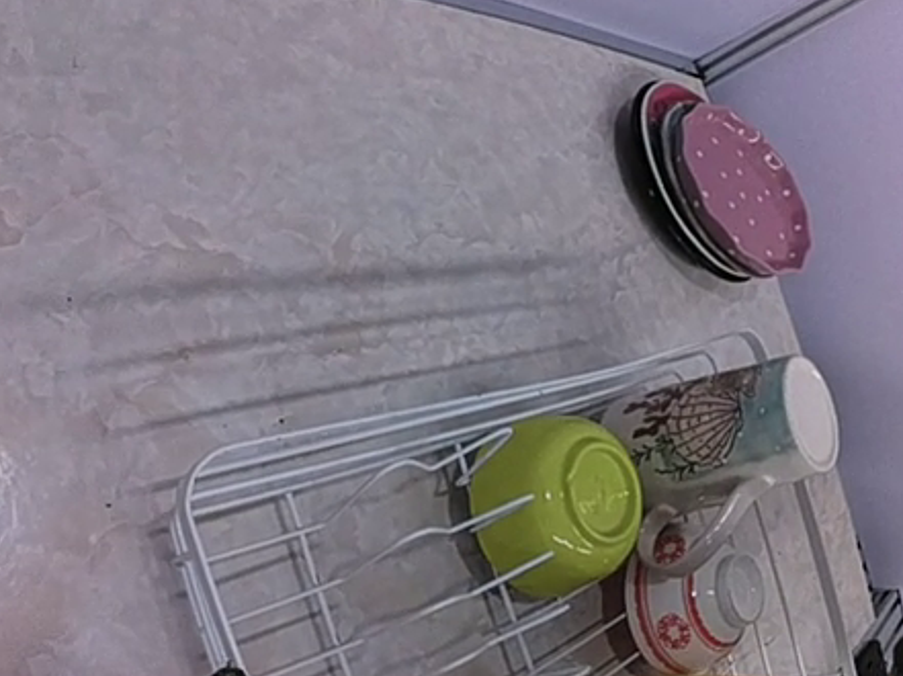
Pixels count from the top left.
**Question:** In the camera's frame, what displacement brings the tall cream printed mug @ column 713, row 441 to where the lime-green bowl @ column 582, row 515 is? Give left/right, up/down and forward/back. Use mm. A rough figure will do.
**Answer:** 80 left, then 35 down, then 41 back

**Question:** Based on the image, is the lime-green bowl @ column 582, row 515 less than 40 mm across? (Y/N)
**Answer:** N

